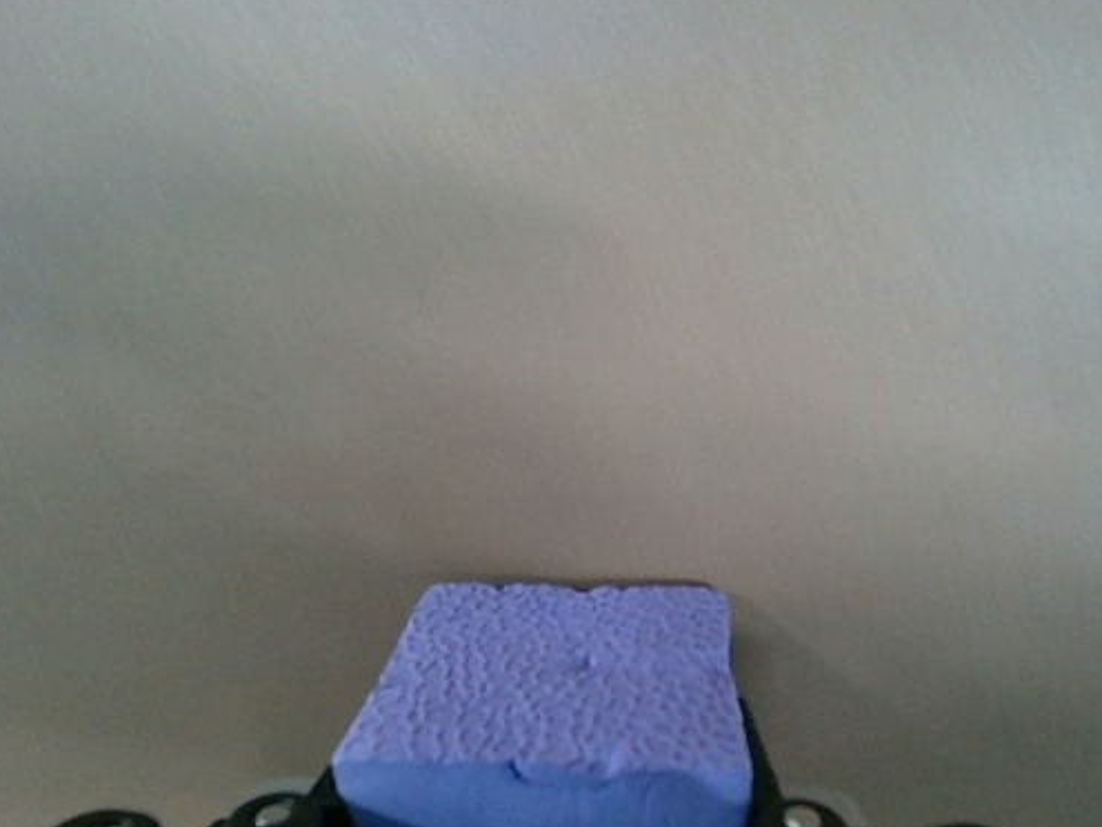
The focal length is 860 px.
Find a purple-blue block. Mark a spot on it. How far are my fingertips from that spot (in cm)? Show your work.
Where the fingertips would meet: at (563, 766), depth ≈ 16.4 cm
Purple-blue block: at (545, 774), depth ≈ 11.0 cm
Forward = object depth - fingertip depth = 11.0 - 16.4 = -5.4 cm
Right of the fingertips ≈ 0.1 cm
Down from the fingertips ≈ -2.0 cm
Distance = √(forward² + right² + down²) = √((-5.4)² + 0.1² + (-2.0)²) = 5.8 cm
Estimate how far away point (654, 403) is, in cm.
16.2
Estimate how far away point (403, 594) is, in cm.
17.5
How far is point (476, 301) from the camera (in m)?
0.160
